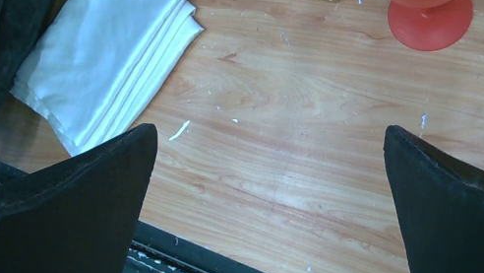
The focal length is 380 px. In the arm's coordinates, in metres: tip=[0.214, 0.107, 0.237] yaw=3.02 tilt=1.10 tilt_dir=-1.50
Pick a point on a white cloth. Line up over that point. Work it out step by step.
White cloth: pixel (121, 33)
Going straight down, the gripper lands at: (363, 151)
Offset right in the picture ≈ -0.290 m
Offset up in the picture ≈ 0.146 m
Picture right, in the arm's axes = (cos(yaw), sin(yaw)) = (cos(3.02), sin(3.02)) = (-0.993, 0.121)
Picture up, in the arm's axes = (-sin(yaw), cos(yaw)) = (-0.121, -0.993)
Move = offset right × picture right + offset up × picture up = -0.290 × (-0.993, 0.121) + 0.146 × (-0.121, -0.993) = (0.270, -0.180) m
New position = tip + move = (0.214, 0.107) + (0.270, -0.180) = (0.484, -0.073) m
Length of the move = √(0.270² + (-0.180)²) = 0.324 m
Lined up to begin with (within 0.02 m)? 0.324 ≥ 0.02, so no
